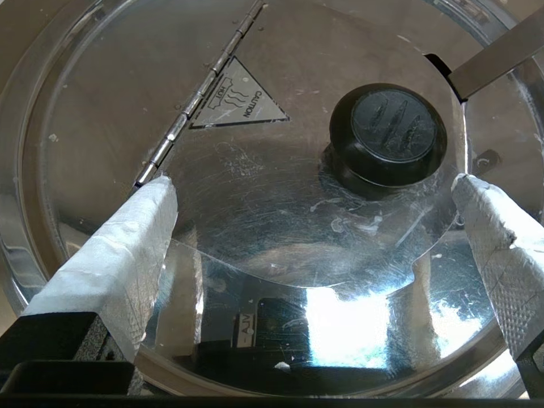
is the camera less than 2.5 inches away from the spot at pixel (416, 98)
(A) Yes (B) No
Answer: B
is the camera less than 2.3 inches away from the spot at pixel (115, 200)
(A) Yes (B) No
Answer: B
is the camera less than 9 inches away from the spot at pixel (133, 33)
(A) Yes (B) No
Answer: A
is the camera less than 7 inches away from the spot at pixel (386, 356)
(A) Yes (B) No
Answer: A
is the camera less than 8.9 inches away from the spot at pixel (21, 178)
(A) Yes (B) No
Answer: A
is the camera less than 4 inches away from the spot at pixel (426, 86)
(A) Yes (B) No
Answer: B
